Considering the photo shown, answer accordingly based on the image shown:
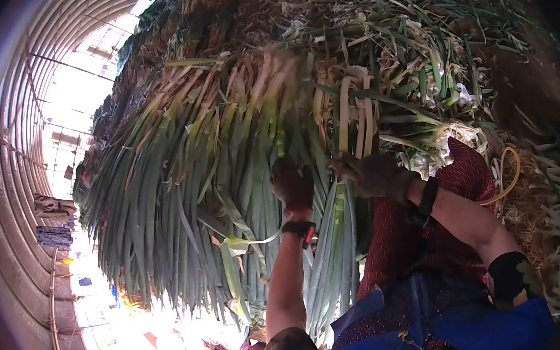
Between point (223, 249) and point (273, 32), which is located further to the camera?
point (273, 32)

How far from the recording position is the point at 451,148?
36.1 cm

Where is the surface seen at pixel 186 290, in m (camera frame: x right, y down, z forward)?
(-0.313, 0.378, 0.532)

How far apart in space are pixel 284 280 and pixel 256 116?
468 mm

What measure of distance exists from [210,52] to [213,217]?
5.625 ft

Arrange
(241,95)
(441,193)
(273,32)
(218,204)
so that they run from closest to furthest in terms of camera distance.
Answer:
1. (441,193)
2. (218,204)
3. (241,95)
4. (273,32)

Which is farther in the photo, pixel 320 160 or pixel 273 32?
pixel 273 32

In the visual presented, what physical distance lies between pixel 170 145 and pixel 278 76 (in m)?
0.42

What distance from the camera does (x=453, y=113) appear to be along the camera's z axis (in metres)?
0.60

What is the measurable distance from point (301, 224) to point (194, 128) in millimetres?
434

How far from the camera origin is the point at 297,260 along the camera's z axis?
14.91 inches

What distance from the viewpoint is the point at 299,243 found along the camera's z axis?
0.40 metres

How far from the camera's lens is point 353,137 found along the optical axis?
558 mm

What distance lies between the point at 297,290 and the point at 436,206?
0.30 meters

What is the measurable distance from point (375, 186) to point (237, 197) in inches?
14.47

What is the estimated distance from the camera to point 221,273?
0.51m

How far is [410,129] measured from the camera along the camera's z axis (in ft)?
2.21

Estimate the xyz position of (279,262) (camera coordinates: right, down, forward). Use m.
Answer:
(-0.001, 0.174, 0.374)

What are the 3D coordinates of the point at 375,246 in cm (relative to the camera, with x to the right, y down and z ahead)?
(22.2, 16.4, 40.7)

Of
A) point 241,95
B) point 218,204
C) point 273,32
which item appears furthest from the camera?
point 273,32

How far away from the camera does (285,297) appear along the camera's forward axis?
1.060 feet

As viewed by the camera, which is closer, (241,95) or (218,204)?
(218,204)

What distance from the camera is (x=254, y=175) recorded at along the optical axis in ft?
1.83
